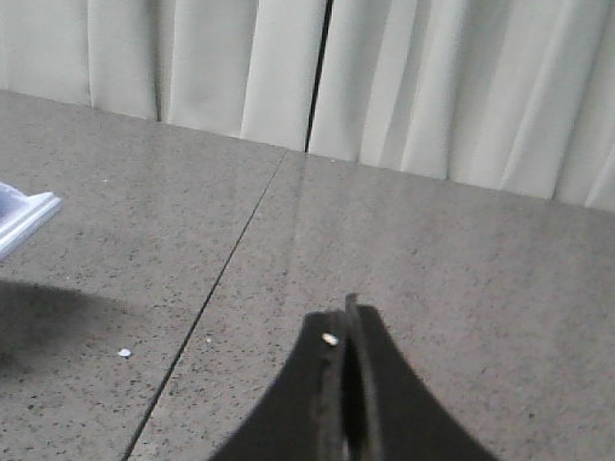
As seen in the photo, which lies farther from the camera: the spot at column 411, row 301 or the spot at column 614, row 97?
the spot at column 614, row 97
Of the two, the spot at column 588, row 357 and the spot at column 489, row 36, which one is farther back?
the spot at column 489, row 36
How far away from the viewer does the spot at column 534, row 449 sit? Give it in millimetres. A rough figure will do.
380 millimeters
